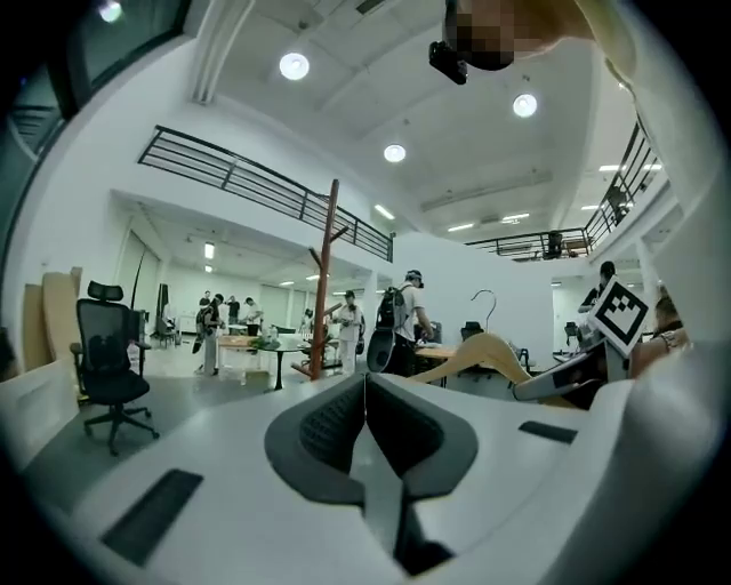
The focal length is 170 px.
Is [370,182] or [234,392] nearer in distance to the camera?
[234,392]

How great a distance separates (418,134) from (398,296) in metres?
5.01

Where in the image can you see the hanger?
(481, 354)

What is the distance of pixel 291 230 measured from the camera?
306.3cm

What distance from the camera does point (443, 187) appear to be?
573.8 centimetres

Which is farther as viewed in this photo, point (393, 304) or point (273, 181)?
point (273, 181)

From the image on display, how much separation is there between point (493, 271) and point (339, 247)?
370.0 centimetres

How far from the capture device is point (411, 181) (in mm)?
5638

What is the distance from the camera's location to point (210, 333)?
2704 millimetres

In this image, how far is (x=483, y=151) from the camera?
3779 millimetres

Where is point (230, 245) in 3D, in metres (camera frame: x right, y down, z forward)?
(-3.101, -1.030, 3.330)

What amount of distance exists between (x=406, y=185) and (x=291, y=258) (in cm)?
499.6

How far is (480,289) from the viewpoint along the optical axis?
3613 millimetres

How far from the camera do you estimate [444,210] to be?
704.7 cm

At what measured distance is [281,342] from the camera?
2.13 m

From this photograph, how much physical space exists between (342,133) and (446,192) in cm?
443.1

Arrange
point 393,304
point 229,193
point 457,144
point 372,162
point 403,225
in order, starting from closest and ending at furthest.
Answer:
point 393,304 → point 229,193 → point 457,144 → point 372,162 → point 403,225

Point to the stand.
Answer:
[324,281]

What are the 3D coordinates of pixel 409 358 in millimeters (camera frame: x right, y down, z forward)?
(483, 739, 1747)
